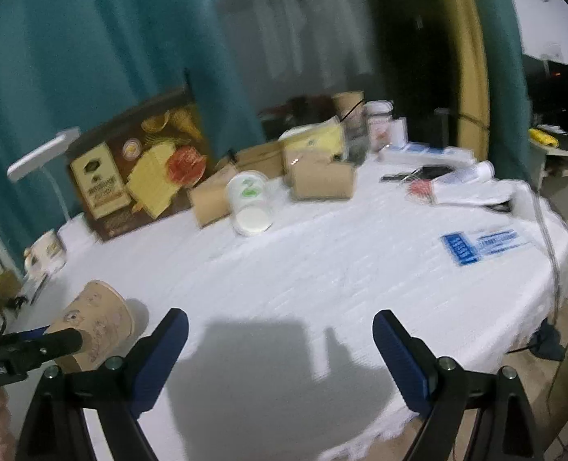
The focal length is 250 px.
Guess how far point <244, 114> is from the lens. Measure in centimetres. Looks like 53.2 centimetres.
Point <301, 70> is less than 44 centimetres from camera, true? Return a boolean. False
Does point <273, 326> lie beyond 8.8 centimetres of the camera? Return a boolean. True
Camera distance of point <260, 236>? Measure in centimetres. Depth: 34.5 centimetres.
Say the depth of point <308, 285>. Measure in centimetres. Looks like 24.5 centimetres.
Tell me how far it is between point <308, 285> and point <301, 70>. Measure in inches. It comes to 41.2 inches.
